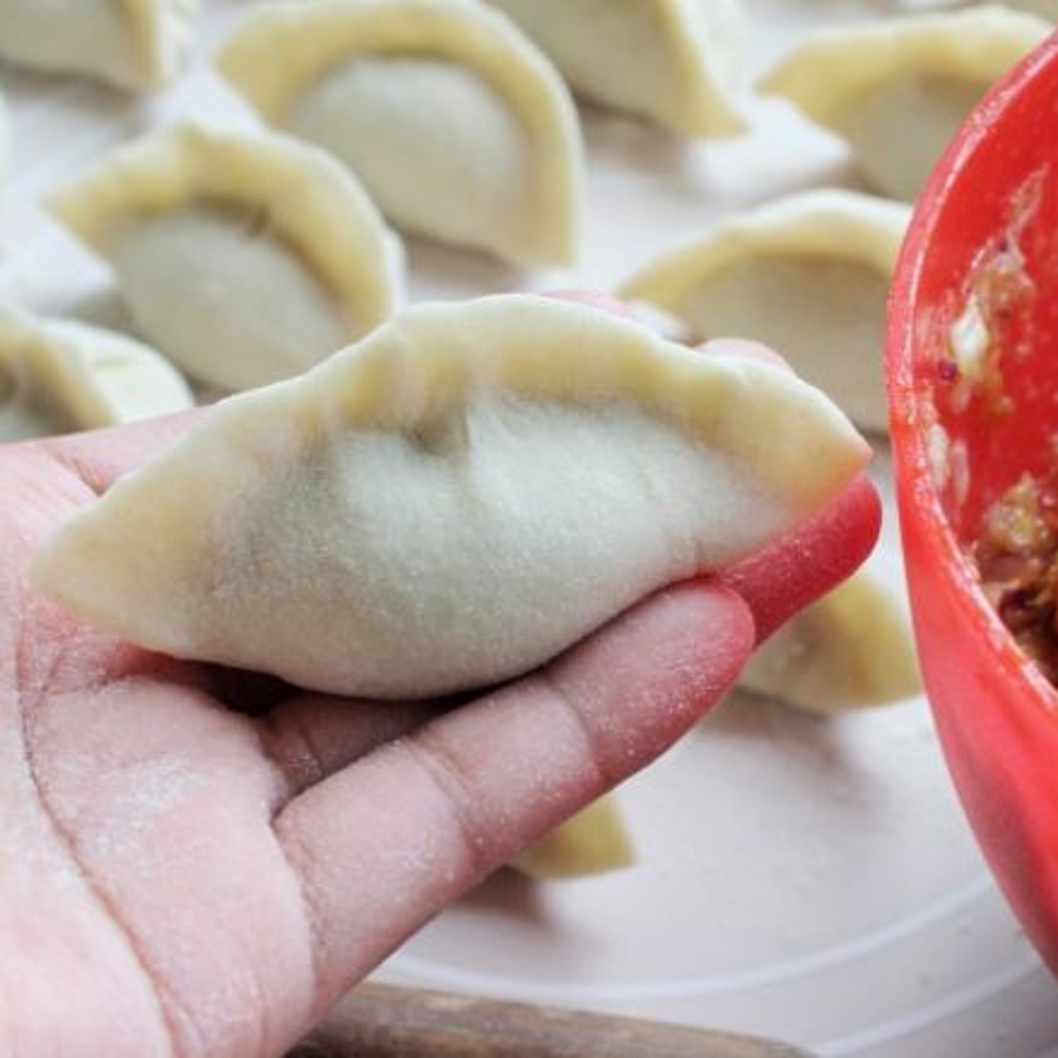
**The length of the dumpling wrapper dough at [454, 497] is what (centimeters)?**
8.7

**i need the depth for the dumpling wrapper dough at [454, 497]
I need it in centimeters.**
35.2

